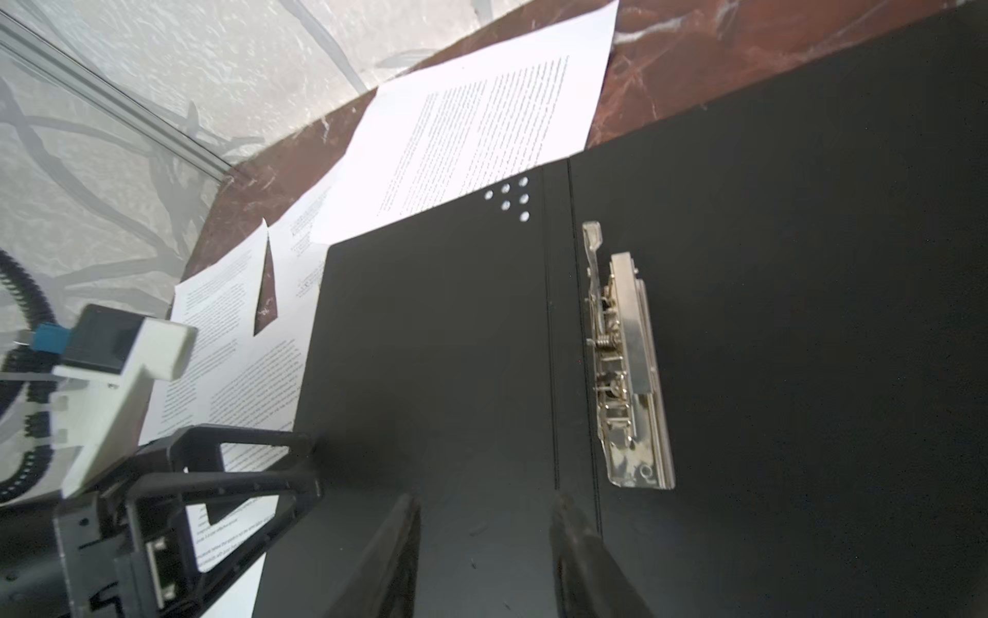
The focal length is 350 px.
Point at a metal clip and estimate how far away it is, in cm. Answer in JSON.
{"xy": [633, 432], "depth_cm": 17.2}
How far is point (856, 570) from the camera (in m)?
0.124
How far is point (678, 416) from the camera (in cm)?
16.5
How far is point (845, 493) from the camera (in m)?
0.131
